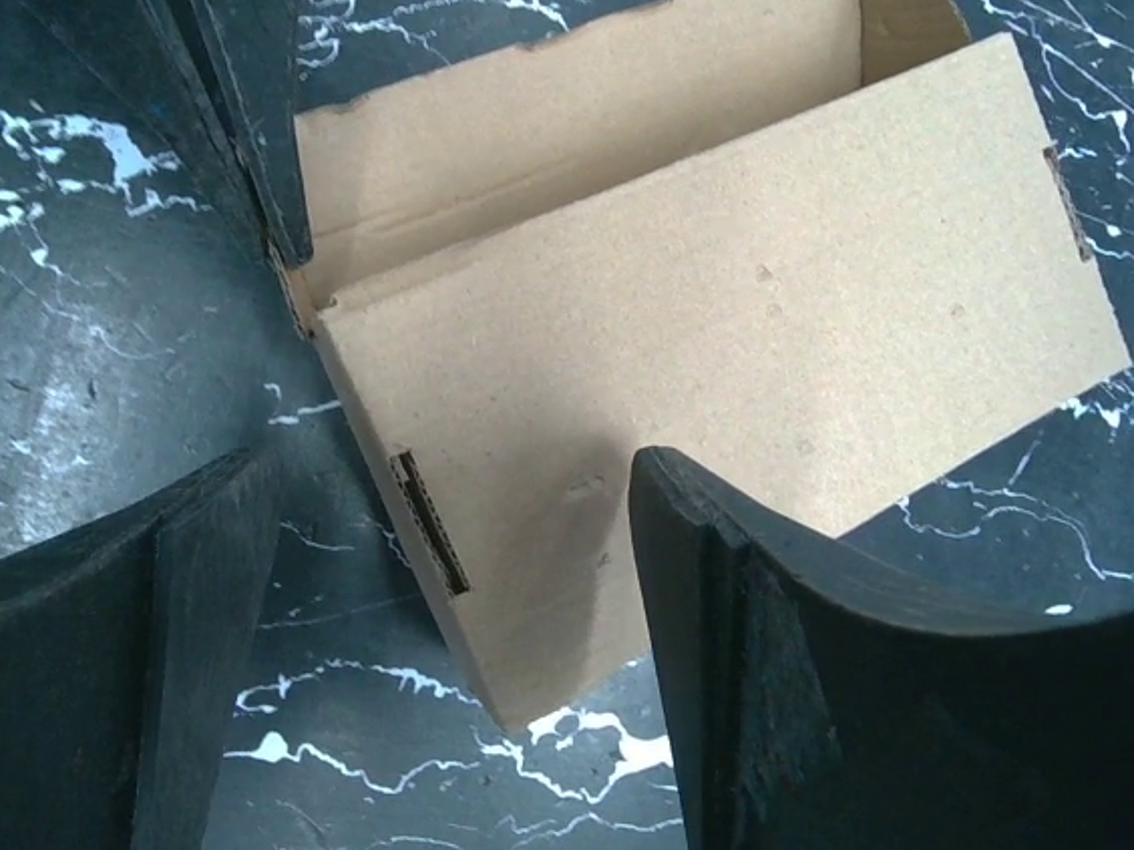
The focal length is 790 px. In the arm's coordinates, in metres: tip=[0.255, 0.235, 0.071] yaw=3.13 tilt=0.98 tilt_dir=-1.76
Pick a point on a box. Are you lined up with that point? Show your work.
Box: at (435, 525)
Where the gripper would land if it went straight down: (447, 463)
Gap right in the image ≈ -0.002 m
Gap up in the image ≈ -0.011 m
Image right, in the arm's axes = (cos(yaw), sin(yaw)) = (cos(3.13), sin(3.13)) = (-1.000, 0.012)
Image up, in the arm's axes = (-sin(yaw), cos(yaw)) = (-0.012, -1.000)
Move = gap right × image right + gap up × image up = -0.002 × (-1.000, 0.012) + (-0.011) × (-0.012, -1.000) = (0.002, 0.011) m
New position = tip + move = (0.255, 0.235) + (0.002, 0.011) = (0.257, 0.246) m
Distance to move = √(0.002² + 0.011²) = 0.011 m
Lined up (within 0.02 m)? 0.011 < 0.02, so yes
